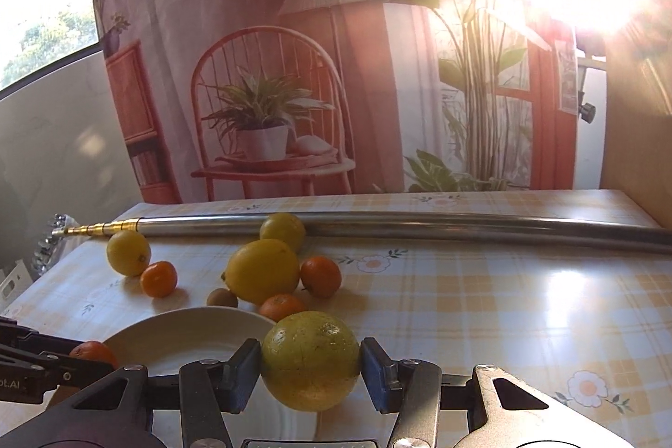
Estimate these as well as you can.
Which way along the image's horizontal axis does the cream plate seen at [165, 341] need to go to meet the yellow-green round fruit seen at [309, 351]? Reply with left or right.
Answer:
Right.
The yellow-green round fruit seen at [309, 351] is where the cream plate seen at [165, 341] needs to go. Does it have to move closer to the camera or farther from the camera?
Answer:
Closer.
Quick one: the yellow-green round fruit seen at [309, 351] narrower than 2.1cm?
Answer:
No.
